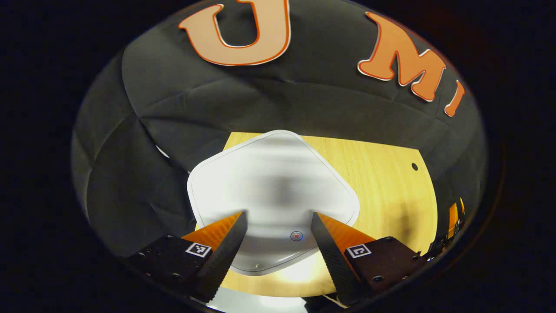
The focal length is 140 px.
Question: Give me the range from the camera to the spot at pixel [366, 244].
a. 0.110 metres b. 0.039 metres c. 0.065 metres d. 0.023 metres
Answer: c. 0.065 metres

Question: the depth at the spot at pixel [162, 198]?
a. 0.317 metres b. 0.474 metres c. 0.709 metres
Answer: b. 0.474 metres

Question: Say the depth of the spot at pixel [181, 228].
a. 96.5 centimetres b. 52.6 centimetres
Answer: b. 52.6 centimetres

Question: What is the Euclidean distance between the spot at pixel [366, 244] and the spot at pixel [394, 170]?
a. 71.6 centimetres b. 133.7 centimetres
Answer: a. 71.6 centimetres

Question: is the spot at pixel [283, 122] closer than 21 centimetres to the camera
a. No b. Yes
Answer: a. No

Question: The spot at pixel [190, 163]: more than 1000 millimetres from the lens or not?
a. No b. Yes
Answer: a. No

